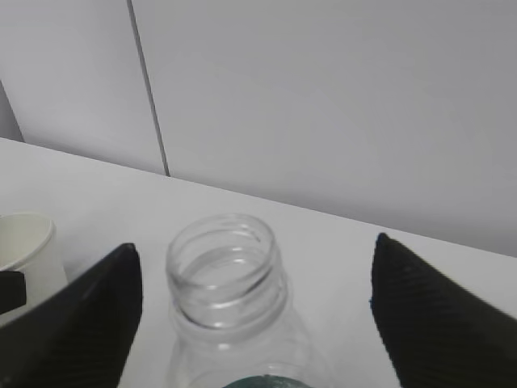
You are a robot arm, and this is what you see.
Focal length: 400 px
Which direction would be a mistaken instruction for sliding from the cream-white cup at x=27, y=234 over to the bottle at x=268, y=347 in this image, right or left? left
After rotating the frame by 180°, which direction from the cream-white cup at x=27, y=234, left or right, would you look to find the bottle at x=268, y=347? left
If the photo were rotated 90 degrees clockwise, which would be further right: the cream-white cup at x=27, y=234 or the bottle at x=268, y=347? the cream-white cup
